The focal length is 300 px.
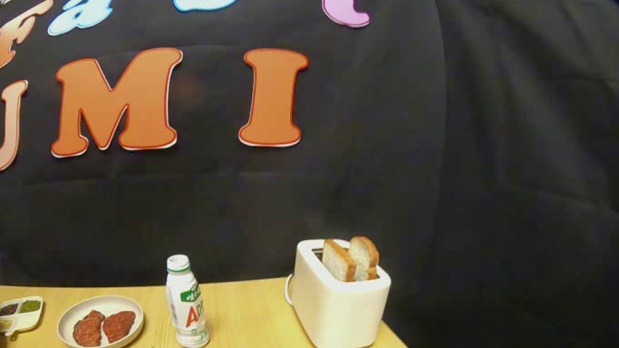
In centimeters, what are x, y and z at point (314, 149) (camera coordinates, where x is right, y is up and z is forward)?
(1.4, 7.4, 75.3)

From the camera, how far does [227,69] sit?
664 millimetres

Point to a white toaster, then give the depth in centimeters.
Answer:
(340, 302), 39.9 centimeters

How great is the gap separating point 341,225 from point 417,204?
25.6cm

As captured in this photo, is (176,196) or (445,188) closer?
(176,196)

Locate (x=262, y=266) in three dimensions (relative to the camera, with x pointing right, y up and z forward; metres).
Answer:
(-0.131, -0.290, 0.758)

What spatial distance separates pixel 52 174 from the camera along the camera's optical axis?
1.858 ft

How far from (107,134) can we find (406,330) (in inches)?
43.97

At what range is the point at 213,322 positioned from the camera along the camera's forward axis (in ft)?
1.62

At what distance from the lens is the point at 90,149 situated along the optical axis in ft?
1.94

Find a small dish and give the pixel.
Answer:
(19, 311)

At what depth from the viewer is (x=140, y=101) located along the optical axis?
24.01 inches

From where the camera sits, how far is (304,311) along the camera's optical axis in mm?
481

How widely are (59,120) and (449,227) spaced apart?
1.13 m

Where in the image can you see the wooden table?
[254,337]

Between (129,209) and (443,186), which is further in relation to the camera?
(443,186)

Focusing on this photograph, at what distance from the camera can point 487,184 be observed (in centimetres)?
67.5

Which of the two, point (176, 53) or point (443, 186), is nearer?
point (176, 53)

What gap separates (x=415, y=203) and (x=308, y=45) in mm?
600

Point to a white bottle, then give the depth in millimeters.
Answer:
[185,302], 386 millimeters

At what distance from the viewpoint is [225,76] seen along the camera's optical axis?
66.5cm
